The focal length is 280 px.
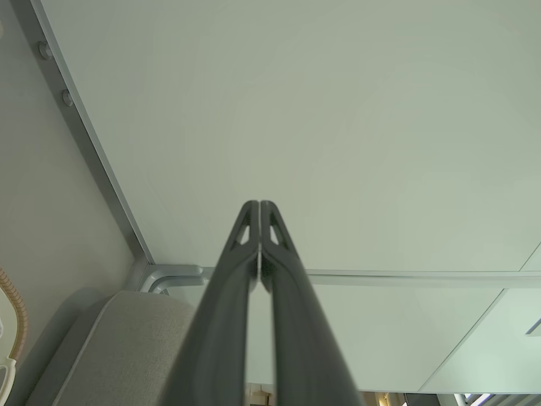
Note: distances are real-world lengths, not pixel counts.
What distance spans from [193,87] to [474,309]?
104.6 centimetres

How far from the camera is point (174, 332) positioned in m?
0.564

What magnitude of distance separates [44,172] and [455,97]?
32.62 inches

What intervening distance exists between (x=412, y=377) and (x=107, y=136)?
4.924 feet

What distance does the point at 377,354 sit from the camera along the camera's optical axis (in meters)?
1.122

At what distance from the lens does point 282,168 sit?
24.78 inches

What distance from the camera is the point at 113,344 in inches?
21.01

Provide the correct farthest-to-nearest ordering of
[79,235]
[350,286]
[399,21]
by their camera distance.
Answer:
[350,286] > [79,235] > [399,21]

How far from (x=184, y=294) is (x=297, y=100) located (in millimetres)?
738

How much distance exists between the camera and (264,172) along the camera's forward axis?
640mm

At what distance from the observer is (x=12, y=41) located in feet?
1.483

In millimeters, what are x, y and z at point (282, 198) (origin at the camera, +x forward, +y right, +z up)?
(682, 30, 12)

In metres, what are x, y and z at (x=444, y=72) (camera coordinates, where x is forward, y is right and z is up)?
(0.482, 0.304, 0.228)

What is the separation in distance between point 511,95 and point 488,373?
119.1 cm

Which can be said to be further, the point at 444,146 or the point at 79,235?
the point at 79,235

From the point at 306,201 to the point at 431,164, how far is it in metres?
0.279

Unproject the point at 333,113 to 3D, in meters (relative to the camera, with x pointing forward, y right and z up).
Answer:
(0.543, 0.125, 0.177)

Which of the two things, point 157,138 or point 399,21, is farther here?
point 157,138

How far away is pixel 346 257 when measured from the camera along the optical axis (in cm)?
81.4

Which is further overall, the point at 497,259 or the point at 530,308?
the point at 530,308

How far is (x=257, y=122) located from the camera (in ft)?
1.844

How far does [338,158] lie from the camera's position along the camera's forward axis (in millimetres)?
605

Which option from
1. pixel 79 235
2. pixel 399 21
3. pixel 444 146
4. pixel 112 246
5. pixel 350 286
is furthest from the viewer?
pixel 350 286
